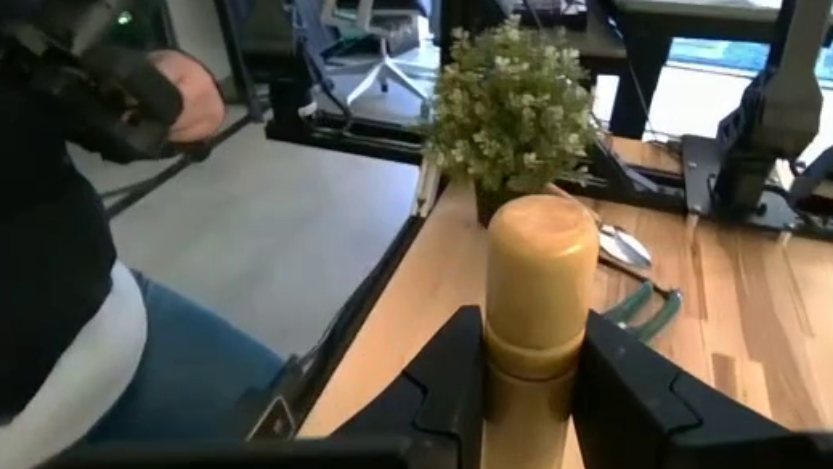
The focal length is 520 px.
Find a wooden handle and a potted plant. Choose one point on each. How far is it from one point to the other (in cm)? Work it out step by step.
Wooden handle: pixel (541, 262), depth ≈ 7.7 cm
Potted plant: pixel (509, 130), depth ≈ 48.2 cm
Difference in the image plane ≈ 10.2 cm
Depth difference = 48.2 - 7.7 = 40.5 cm
Distance = sqrt(difference in the image plane^2 + depth difference^2) = sqrt(10.2^2 + 40.5^2) = 41.8 cm
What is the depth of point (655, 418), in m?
0.062
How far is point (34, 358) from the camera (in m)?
0.487
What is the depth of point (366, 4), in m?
2.394
